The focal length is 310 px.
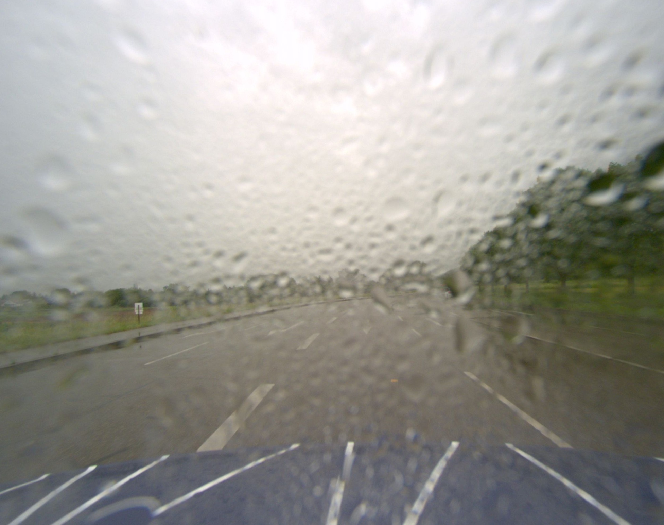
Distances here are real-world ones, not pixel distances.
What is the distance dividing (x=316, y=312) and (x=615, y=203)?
2089 centimetres

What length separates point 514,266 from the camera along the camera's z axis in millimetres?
55200

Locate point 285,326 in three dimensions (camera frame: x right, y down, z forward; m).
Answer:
(-2.10, 3.04, 14.42)

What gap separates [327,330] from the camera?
12367mm

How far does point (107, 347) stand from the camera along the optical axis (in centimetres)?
1039

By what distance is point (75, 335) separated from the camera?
13.4 metres

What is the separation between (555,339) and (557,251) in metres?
23.9

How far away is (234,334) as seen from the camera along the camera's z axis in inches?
506

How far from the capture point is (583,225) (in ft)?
68.1

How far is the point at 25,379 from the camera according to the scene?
7.24m

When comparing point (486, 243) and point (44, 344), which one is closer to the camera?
point (44, 344)

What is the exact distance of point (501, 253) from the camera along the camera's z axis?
4611 centimetres

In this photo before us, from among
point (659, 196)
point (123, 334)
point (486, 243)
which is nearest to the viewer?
point (123, 334)

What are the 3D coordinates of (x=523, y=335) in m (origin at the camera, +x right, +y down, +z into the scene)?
(6.41, 2.44, 9.76)

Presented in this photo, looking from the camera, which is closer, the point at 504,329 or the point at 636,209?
the point at 504,329

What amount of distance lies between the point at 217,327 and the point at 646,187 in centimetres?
2701

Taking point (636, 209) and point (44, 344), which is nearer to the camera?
point (44, 344)

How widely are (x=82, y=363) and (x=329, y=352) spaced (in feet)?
22.0

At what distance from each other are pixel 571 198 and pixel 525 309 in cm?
930

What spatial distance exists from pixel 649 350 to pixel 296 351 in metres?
8.93

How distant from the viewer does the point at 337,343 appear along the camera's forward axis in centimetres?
920

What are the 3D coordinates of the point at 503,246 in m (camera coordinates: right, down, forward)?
(22.93, -2.03, 40.04)

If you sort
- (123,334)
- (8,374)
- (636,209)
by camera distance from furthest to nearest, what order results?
(636,209)
(123,334)
(8,374)
